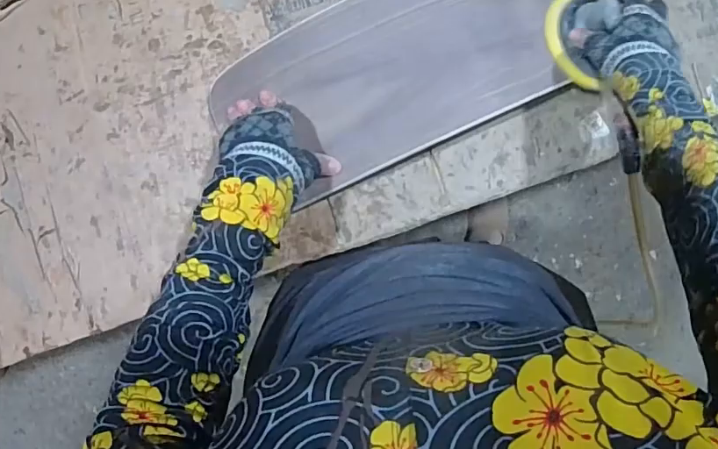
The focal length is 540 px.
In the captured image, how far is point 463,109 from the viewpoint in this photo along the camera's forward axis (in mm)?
539

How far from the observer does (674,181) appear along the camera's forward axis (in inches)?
15.71

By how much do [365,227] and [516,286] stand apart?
0.775 ft

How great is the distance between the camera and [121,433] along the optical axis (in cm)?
32.9

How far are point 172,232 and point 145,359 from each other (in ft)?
0.910

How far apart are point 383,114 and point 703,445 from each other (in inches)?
17.02

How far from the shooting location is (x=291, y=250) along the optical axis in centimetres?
62.2

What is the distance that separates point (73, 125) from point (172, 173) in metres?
0.151

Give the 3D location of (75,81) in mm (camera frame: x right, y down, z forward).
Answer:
(-358, -176, 593)

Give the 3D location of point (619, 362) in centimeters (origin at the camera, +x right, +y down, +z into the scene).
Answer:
(13.4, 7.3, 25.3)

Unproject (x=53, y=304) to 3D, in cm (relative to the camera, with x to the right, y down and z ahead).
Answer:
(-39.7, 10.2, 61.4)

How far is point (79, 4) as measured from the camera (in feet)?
1.925

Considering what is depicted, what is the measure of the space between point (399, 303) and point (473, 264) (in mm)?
79

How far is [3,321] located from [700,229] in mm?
806

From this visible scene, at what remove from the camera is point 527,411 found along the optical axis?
0.238m

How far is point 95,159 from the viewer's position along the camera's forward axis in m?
0.606

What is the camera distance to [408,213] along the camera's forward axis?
61.9 cm

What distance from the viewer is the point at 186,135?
608mm
